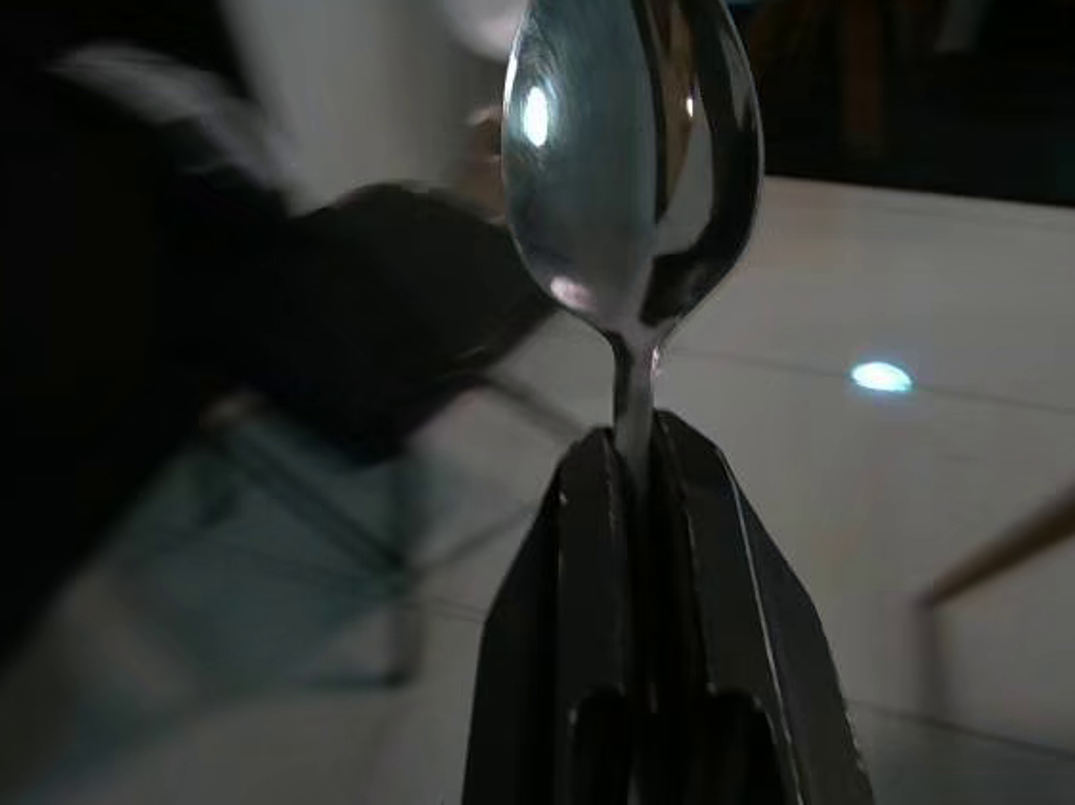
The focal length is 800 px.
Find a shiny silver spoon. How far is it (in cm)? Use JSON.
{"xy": [628, 125], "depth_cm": 11.3}
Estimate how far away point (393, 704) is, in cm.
84.4
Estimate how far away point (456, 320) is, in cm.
80.9
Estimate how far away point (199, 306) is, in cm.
81.4
